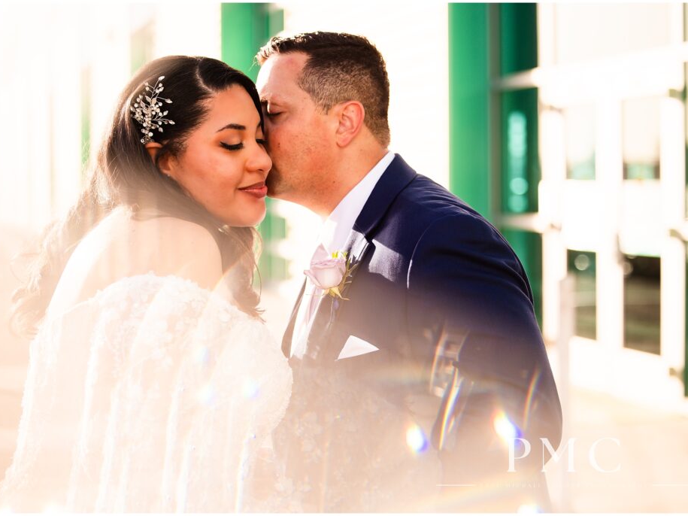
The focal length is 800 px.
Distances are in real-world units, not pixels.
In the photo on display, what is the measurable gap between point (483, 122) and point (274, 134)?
14.9 ft

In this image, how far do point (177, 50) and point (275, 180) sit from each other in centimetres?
1065

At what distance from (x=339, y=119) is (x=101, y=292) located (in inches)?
49.3

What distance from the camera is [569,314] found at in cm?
387

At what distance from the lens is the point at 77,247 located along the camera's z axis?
96.6 inches

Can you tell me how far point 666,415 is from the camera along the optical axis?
6.07 metres

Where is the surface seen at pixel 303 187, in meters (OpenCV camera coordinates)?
(-0.16, -0.27, 3.09)

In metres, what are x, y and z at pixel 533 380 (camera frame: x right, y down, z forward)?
(0.52, 0.33, 2.19)

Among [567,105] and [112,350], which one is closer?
[112,350]

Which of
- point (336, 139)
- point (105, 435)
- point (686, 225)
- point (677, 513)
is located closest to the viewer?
point (105, 435)

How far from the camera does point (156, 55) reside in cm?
1485

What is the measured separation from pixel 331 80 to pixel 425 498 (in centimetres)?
164

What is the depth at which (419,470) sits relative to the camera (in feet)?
7.64

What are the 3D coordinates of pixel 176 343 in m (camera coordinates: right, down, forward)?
(-0.46, 0.24, 2.21)

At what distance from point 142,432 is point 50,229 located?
3.38 feet

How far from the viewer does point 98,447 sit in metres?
2.20

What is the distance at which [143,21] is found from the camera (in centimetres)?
1554

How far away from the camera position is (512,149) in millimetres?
7483

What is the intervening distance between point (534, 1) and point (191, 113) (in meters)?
5.40

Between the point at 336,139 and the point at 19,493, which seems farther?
the point at 336,139

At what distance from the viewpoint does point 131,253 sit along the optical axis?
2332 mm

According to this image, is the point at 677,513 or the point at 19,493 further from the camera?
the point at 677,513

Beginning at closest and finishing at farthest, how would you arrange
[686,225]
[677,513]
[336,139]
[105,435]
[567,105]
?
[105,435] < [336,139] < [677,513] < [686,225] < [567,105]
